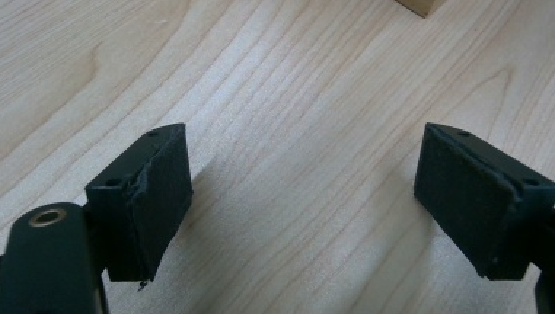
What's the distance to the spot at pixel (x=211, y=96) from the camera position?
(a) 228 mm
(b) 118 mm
(b) 118 mm

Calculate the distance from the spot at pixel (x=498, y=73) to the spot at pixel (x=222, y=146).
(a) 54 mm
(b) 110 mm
(b) 110 mm

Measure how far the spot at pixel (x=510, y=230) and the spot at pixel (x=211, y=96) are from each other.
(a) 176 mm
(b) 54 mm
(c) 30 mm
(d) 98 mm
(d) 98 mm

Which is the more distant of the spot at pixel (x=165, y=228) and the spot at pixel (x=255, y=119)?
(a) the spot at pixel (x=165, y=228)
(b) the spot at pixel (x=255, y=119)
(b) the spot at pixel (x=255, y=119)

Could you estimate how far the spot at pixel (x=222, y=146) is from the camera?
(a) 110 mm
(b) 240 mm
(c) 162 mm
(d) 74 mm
(a) 110 mm

